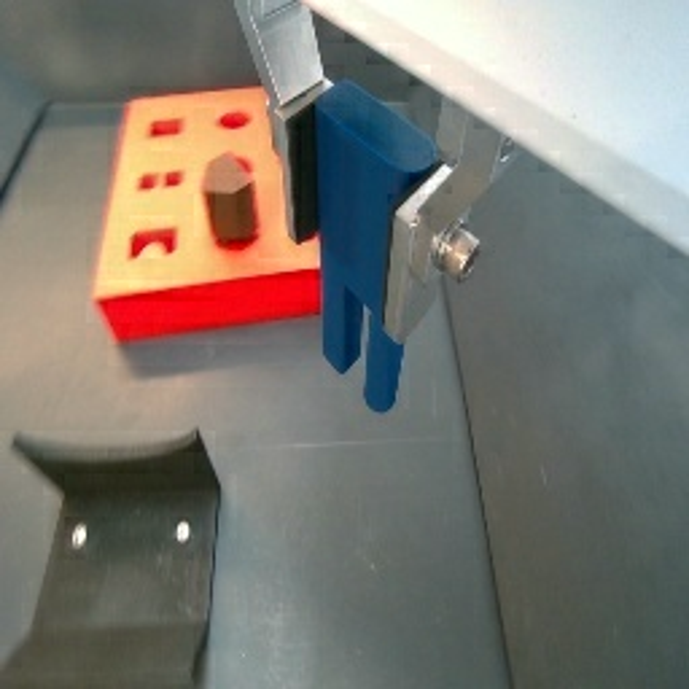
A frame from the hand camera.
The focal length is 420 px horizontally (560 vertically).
Range to the surface at x=49, y=469?
That's 29.0 cm.
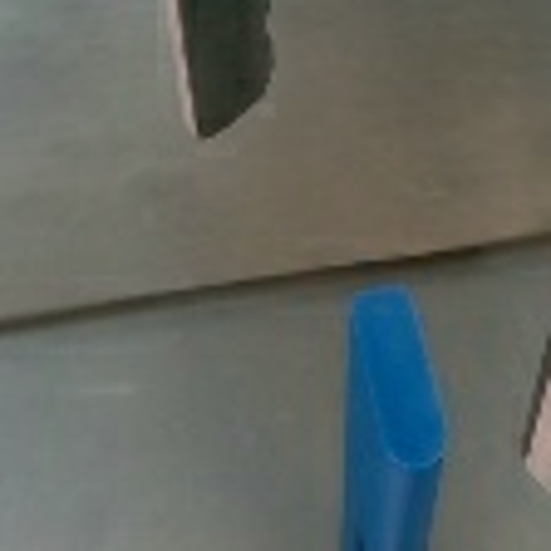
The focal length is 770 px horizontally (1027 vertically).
Range to the surface at x=135, y=332?
That's 31.4 cm.
